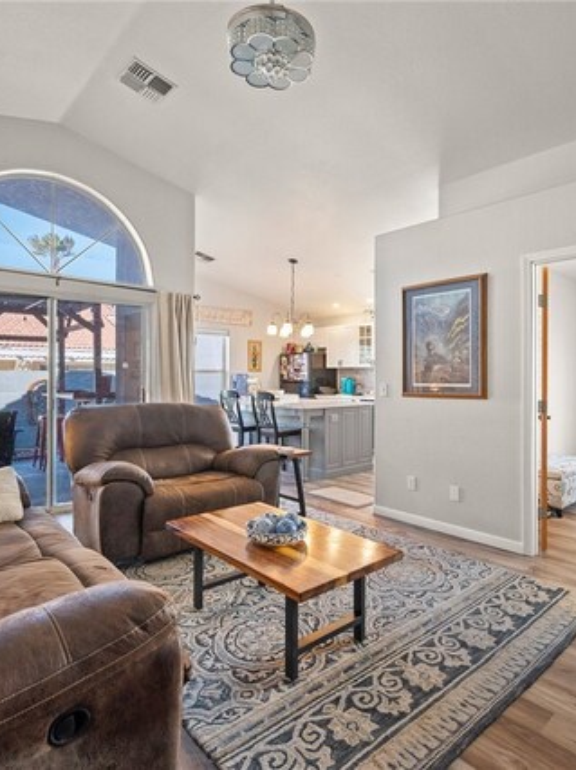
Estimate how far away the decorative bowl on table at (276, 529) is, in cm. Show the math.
Edge pixels: (245, 530), (307, 527)
Actual size ≈ 27.6 cm
Size in the image = sqrt((307 - 245)^2 + (530 - 527)^2) = 62 px
Focal length ≈ 490 px
Depth = focal length * actual size / size in the image = 490 * 27.6 / 62 = 218.1 cm
